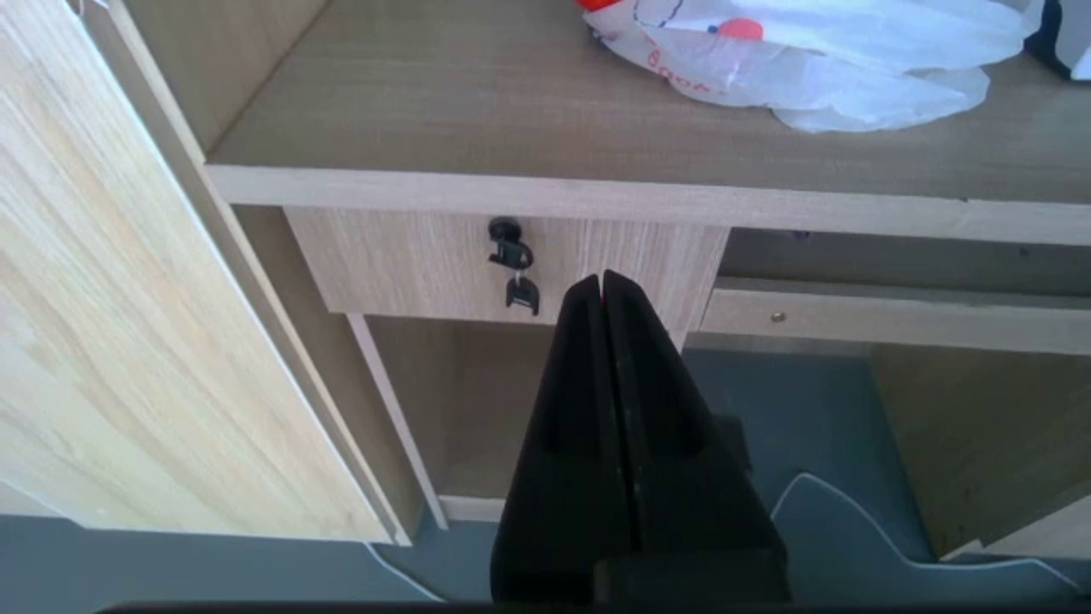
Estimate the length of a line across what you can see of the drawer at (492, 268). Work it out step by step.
True span: about 29.1 cm
Endpoints: (307, 259), (714, 279)
Span in pixels = sqrt((714 - 307)^2 + (279 - 259)^2) = 407 px
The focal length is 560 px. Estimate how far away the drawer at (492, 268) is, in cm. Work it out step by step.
Depth = focal length * true span / span in pixels = 560 * 29.1 / 407 = 40.0 cm
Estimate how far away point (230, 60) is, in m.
0.35
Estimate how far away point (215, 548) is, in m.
0.97
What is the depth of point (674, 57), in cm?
34.6
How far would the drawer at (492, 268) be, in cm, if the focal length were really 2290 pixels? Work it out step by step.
Depth = focal length * true span / span in pixels = 2290 * 29.1 / 407 = 163.7 cm
